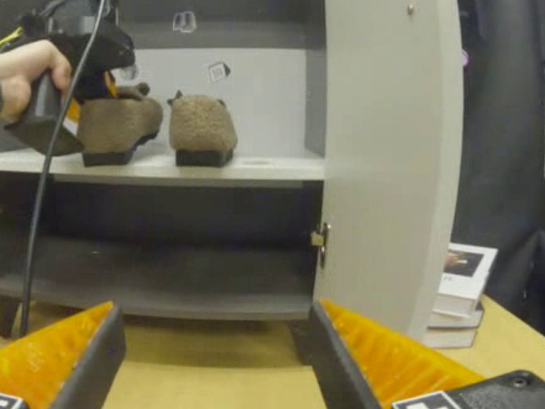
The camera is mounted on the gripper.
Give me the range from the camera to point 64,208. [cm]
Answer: 66.4cm.
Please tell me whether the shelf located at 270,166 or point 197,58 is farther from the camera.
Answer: Point 197,58.
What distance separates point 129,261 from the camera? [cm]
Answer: 56.2cm.
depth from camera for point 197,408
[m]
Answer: 0.399m.
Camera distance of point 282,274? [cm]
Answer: 55.3cm.
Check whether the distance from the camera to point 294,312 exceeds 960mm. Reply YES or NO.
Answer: NO.
